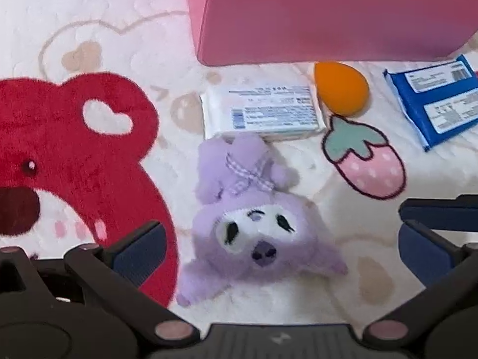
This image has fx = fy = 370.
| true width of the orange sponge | 4.3 cm |
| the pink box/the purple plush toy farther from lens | The pink box |
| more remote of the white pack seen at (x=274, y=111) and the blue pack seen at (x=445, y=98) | The blue pack |
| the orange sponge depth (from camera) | 27.9 cm |
